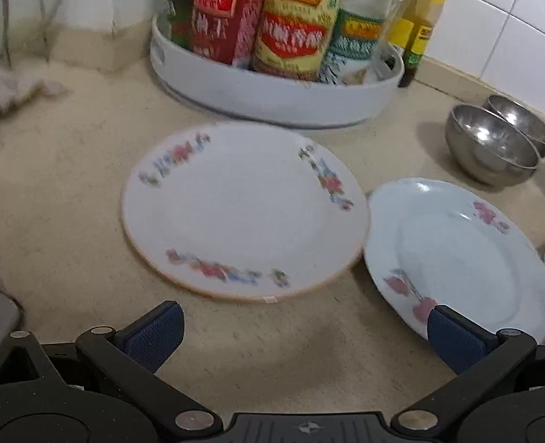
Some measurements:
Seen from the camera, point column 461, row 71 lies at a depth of 51.4 cm.
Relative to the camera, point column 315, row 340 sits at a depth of 21.6 cm.
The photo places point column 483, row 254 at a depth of 28.0 cm.
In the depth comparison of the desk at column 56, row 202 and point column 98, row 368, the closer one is point column 98, row 368.
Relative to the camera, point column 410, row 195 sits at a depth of 30.4 cm.
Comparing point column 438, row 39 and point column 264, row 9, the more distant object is point column 438, row 39.
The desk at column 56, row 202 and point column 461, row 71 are 57.4 cm apart.
